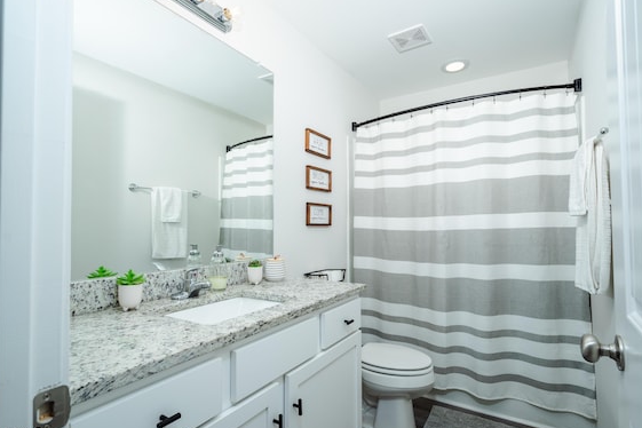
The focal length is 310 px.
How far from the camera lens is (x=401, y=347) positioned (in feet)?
6.60

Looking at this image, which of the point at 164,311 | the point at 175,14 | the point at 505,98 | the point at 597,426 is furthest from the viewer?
the point at 505,98

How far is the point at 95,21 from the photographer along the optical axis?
1.10 meters

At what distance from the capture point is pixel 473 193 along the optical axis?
2064 millimetres

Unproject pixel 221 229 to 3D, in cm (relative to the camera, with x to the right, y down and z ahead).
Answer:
(-49, 8, 154)

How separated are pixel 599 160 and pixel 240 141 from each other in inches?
62.9

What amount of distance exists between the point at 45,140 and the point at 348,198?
2.26 m

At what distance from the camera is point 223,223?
5.07 ft

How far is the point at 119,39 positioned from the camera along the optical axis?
1.16 m

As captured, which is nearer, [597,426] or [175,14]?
[175,14]

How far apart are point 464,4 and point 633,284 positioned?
1.73 meters

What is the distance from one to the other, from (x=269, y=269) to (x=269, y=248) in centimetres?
13

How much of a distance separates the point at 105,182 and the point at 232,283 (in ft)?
2.36

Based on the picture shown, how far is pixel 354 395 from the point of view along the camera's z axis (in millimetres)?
1496

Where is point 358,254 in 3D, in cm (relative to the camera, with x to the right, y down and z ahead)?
(30, 32, 249)

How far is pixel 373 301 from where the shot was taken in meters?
2.42

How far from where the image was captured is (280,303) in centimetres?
121

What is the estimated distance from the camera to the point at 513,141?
196cm

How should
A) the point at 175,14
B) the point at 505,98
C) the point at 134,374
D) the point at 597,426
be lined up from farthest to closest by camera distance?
1. the point at 505,98
2. the point at 597,426
3. the point at 175,14
4. the point at 134,374

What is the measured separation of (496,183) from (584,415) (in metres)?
1.36

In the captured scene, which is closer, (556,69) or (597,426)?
(597,426)

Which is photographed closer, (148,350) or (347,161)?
(148,350)

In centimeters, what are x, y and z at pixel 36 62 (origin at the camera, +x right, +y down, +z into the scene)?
(-34, -18, 37)
